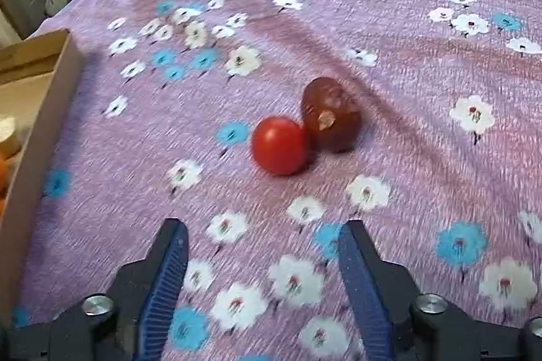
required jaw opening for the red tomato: 2.9 centimetres.
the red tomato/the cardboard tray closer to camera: The red tomato.
